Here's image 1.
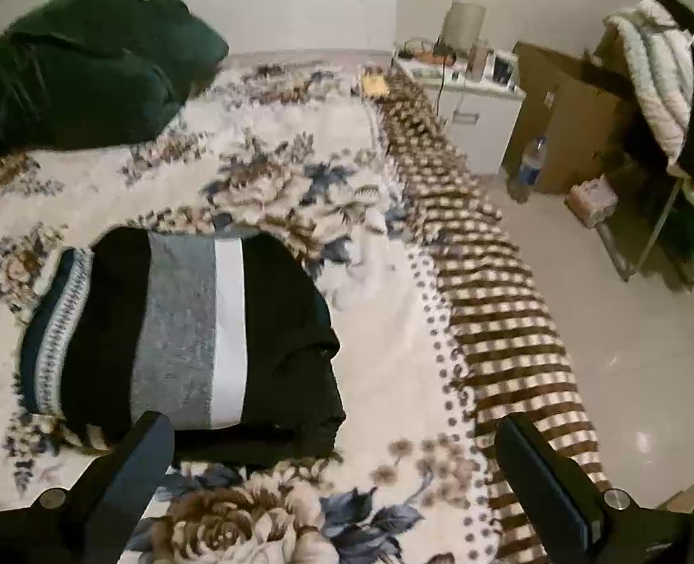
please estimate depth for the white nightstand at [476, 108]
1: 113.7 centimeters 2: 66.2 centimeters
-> 1
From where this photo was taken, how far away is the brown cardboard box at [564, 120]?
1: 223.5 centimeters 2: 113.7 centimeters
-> 2
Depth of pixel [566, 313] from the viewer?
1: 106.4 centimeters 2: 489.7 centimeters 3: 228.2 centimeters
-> 1
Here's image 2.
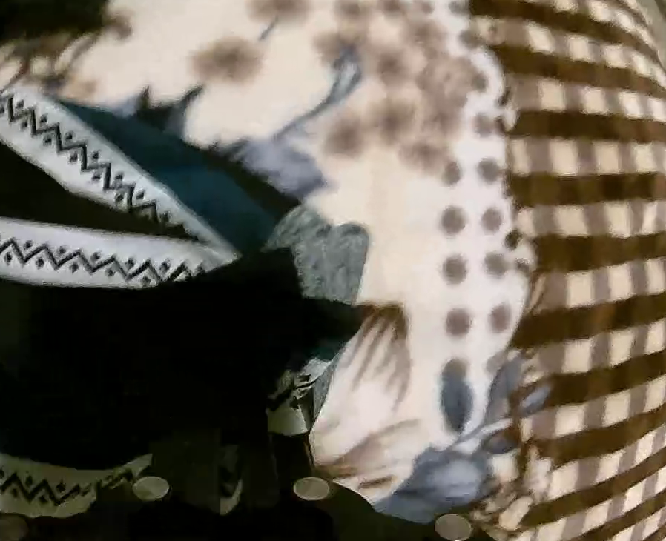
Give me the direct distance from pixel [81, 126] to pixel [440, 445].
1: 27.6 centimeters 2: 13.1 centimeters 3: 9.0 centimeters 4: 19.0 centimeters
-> 4
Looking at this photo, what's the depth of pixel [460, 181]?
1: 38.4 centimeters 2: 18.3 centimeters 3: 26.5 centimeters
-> 2
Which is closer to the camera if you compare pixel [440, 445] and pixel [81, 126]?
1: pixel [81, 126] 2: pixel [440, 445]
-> 1
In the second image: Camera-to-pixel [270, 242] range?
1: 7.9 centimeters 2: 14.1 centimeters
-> 2
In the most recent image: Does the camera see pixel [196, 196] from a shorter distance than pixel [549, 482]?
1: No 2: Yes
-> 2
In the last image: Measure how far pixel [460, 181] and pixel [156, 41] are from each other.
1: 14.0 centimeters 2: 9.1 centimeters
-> 1
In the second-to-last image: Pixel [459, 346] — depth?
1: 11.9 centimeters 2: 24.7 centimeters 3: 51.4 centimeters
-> 3
